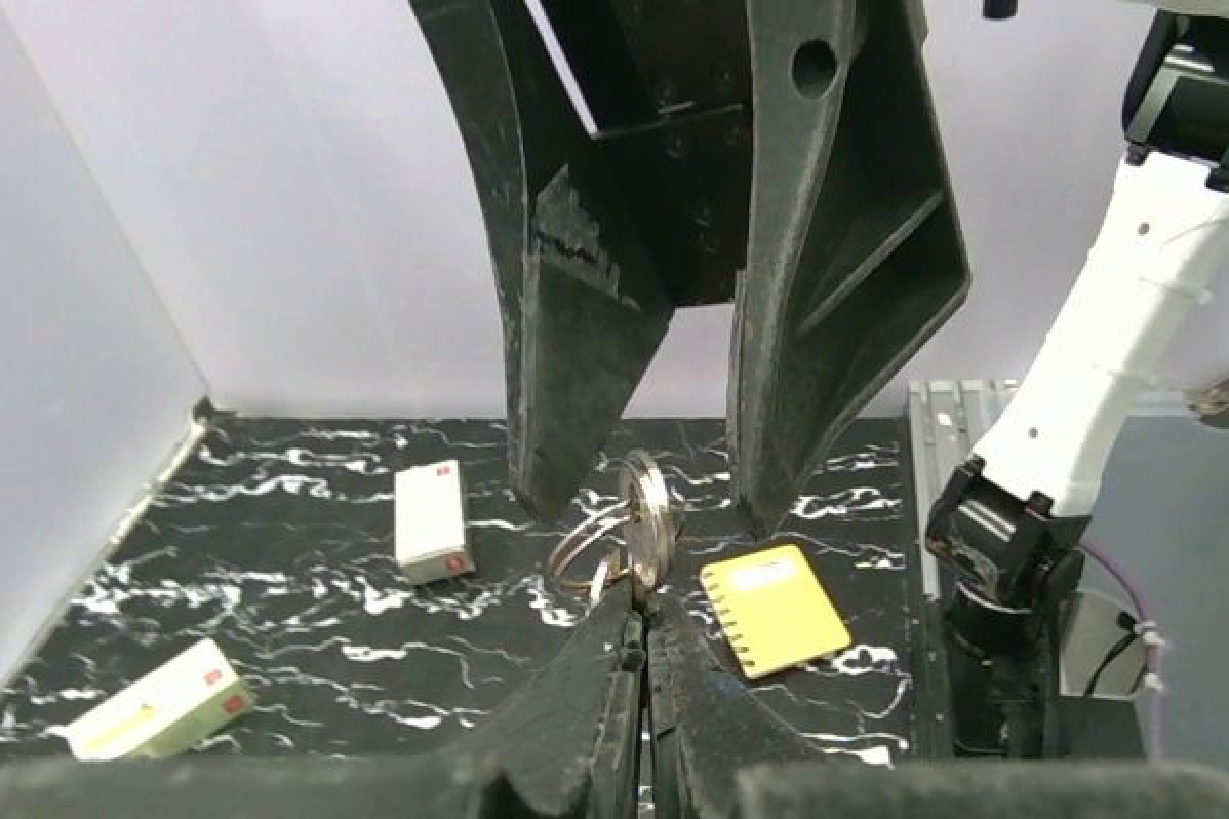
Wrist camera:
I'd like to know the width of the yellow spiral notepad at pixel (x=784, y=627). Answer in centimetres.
Roughly 8.0 cm
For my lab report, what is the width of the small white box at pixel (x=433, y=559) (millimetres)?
Roughly 60 mm
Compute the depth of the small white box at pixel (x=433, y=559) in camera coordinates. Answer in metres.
Roughly 0.714 m
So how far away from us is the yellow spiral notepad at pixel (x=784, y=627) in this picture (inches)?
Roughly 25.4 in
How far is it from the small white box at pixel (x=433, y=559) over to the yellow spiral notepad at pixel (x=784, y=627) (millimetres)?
Roughly 284 mm
